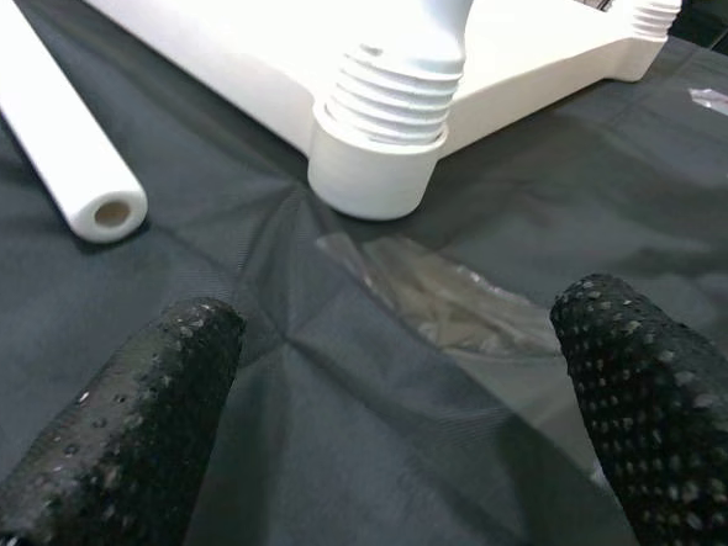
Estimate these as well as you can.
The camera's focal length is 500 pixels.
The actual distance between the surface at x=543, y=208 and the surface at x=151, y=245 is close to 7 inches.
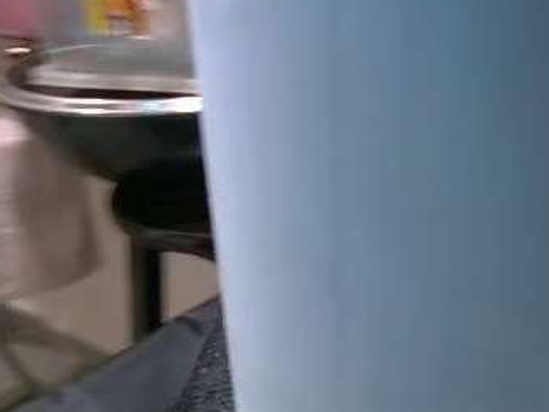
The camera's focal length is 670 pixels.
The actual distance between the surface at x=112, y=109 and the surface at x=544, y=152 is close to 24 inches.
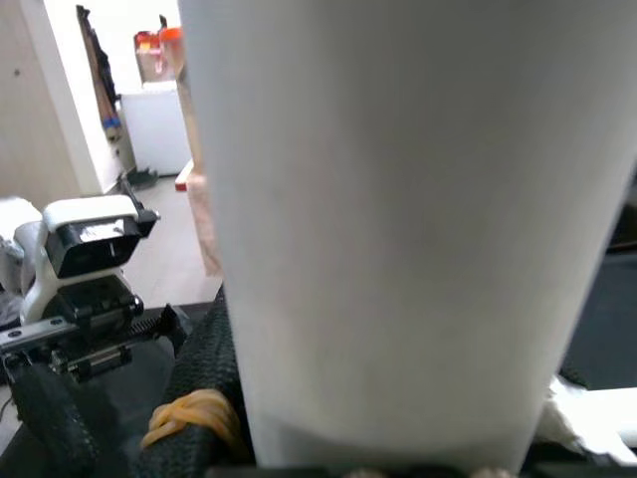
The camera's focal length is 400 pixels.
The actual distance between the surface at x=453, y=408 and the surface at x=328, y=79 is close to 2 inches.
